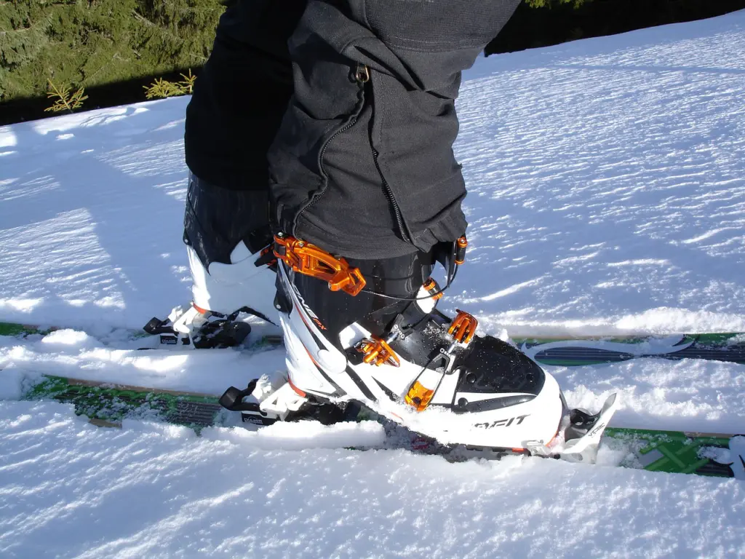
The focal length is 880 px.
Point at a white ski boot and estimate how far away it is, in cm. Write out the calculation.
Pixel: (415, 357)
Endpoints: (278, 291), (596, 443)
Size in pixels = √((596 - 278)² + (443 - 291)²) = 352 px
Actual size ≈ 38.0 cm
Depth = focal length · actual size / size in pixels = 880 · 38.0 / 352 = 95.0 cm
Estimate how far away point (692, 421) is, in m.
1.02
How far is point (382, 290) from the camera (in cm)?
92.3
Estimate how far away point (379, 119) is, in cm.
80.6
